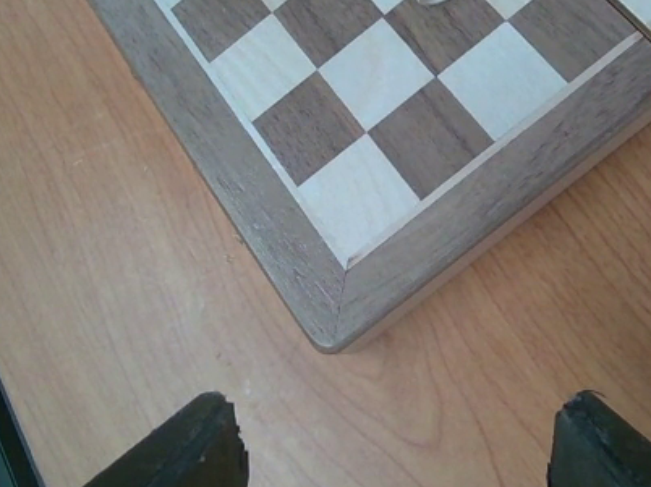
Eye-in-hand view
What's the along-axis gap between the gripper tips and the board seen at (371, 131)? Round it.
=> Estimated 13 cm.
